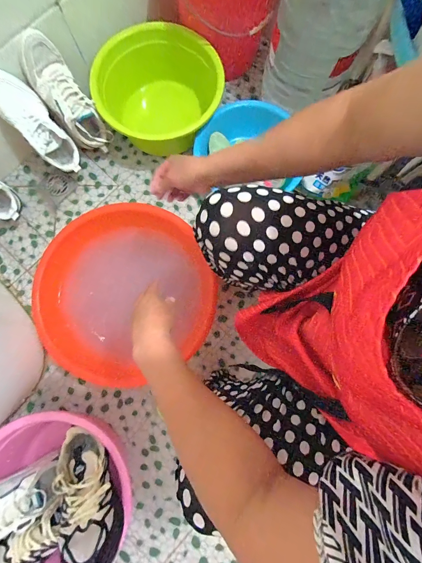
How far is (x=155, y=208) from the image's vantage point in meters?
0.714

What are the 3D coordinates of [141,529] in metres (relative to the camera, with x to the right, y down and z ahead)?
(-0.198, 0.710, 0.732)

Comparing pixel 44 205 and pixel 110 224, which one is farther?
pixel 44 205

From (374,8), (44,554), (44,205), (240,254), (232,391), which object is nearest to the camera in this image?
(240,254)

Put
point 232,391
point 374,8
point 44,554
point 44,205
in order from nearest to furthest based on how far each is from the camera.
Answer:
point 232,391
point 44,554
point 374,8
point 44,205

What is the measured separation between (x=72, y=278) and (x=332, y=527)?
73.1 centimetres

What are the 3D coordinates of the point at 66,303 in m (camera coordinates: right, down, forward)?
(-0.388, 0.059, 0.692)

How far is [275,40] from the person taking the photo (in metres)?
0.724

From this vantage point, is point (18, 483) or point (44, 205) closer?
point (18, 483)

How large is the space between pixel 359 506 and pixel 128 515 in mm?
837

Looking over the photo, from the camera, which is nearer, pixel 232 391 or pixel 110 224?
pixel 232 391

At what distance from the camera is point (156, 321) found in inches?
14.36

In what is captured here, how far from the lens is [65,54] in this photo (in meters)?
0.778

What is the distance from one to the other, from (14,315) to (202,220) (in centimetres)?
61.9

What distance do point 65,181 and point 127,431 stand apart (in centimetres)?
84.5

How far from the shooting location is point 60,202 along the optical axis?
2.879ft

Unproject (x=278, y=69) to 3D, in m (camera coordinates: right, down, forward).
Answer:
(0.199, -0.622, 0.768)

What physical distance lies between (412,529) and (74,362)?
0.683 m

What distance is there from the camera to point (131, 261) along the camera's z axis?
30.17 inches

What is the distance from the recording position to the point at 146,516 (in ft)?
2.437

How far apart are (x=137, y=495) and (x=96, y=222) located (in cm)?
78.4

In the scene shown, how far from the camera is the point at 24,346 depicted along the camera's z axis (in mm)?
672

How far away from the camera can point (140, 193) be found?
2.895ft
